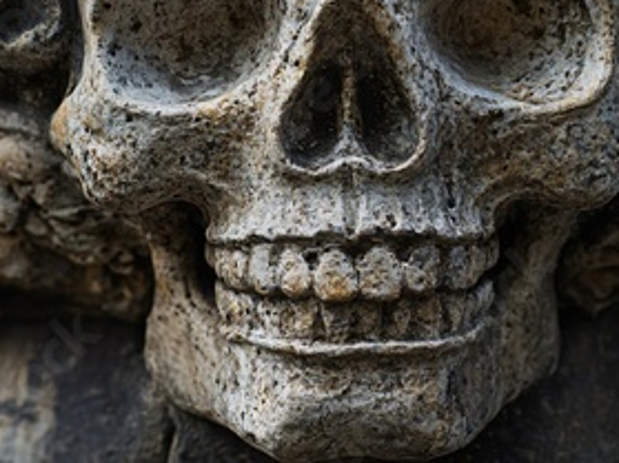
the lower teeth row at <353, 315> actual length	10.4 cm
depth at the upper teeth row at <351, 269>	86.1 cm
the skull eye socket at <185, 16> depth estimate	90.6 cm
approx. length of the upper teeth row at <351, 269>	10.8 cm
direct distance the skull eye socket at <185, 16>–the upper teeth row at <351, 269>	12.7 cm
